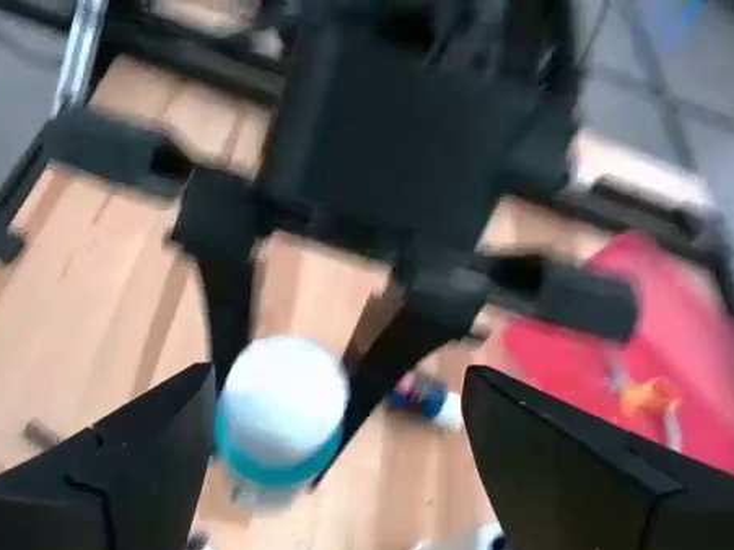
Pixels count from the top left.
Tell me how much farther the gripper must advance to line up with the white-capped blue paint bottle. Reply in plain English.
I'd say 0.8 cm.
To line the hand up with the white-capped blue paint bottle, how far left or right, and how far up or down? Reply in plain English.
1.2 cm to the left and 0.6 cm down to line up with the white-capped blue paint bottle.
